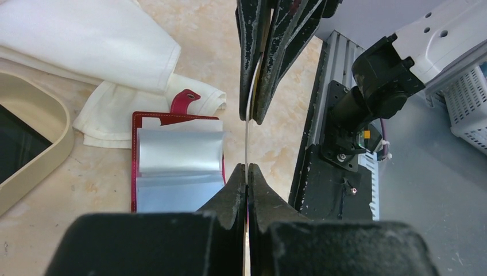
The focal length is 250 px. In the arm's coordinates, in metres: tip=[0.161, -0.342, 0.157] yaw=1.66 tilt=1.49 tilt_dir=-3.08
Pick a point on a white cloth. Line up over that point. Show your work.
White cloth: pixel (93, 41)
Spot straight below the gripper: (200, 231)
Gap right in the image ≈ -0.160 m
Gap up in the image ≈ 0.192 m
Image right, in the arm's axes = (cos(yaw), sin(yaw)) = (cos(1.66), sin(1.66)) = (-0.089, 0.996)
Image up, in the arm's axes = (-sin(yaw), cos(yaw)) = (-0.996, -0.089)
Move = gap right · image right + gap up · image up = -0.160 · (-0.089, 0.996) + 0.192 · (-0.996, -0.089) = (-0.177, -0.176) m
Goal = tip + move = (0.161, -0.342) + (-0.177, -0.176) = (-0.016, -0.518) m
Length of the move = √((-0.177)² + (-0.176)²) = 0.250 m
Lined up already (within 0.02 m)? 0.250 ≥ 0.02, so no
